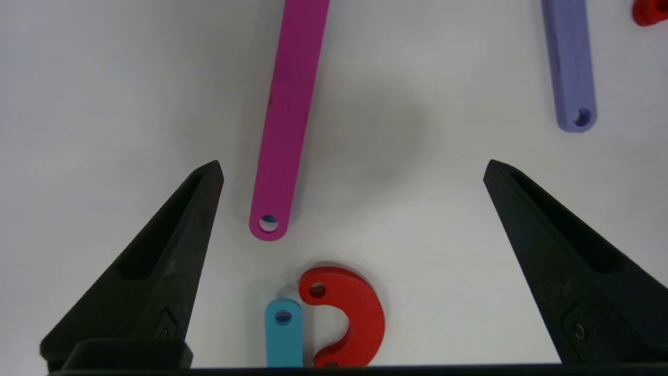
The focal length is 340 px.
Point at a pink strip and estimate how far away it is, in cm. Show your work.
Position in the image: (274, 192)
Opposite edges: (266, 114), (306, 122)
Apparent span = sqrt((306 - 266)^2 + (122 - 114)^2) = 41 px
True span ≈ 1.9 cm
Distance from the camera = focal length * true span / apparent span = 340 * 1.9 / 41 = 15.8 cm
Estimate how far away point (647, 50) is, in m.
0.19
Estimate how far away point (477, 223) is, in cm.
19.5
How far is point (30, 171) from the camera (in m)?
0.17
